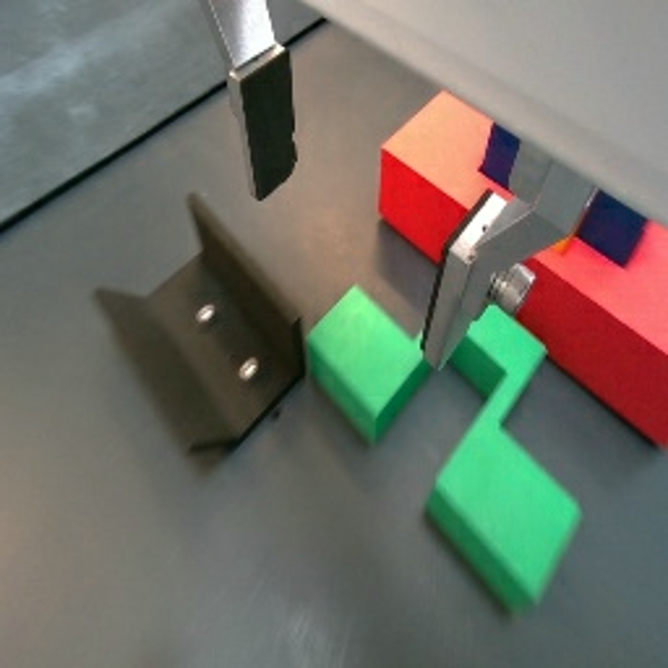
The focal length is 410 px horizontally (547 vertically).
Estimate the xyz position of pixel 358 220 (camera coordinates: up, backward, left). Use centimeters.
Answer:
(7.2, -34.4, -2.7)

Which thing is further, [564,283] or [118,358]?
[118,358]

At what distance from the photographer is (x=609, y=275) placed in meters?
0.240

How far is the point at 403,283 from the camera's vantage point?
0.312 metres

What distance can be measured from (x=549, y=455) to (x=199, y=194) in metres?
0.316

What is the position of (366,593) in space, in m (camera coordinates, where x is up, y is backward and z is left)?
(-0.105, -0.219, -0.022)

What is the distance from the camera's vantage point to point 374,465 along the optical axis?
9.85 inches

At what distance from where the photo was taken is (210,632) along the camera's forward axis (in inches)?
8.40

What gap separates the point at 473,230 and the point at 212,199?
301 mm

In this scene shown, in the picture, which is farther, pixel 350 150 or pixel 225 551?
pixel 350 150

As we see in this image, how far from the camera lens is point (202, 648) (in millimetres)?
210

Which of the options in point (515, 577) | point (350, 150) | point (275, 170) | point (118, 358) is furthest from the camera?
point (350, 150)

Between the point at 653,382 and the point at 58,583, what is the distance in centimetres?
34.5

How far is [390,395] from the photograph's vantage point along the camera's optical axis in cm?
23.8

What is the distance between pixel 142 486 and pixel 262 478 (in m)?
0.074

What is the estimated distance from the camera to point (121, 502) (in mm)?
245

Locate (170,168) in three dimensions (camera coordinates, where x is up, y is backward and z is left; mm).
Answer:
(117, -383, 147)

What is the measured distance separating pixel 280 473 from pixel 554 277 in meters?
0.188

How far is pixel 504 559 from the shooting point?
196mm

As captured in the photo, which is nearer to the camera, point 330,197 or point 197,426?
point 197,426

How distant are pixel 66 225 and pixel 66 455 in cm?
17.1

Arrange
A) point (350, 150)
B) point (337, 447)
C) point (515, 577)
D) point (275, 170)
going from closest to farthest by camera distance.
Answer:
point (275, 170) < point (515, 577) < point (337, 447) < point (350, 150)

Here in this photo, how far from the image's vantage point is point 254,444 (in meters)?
0.259
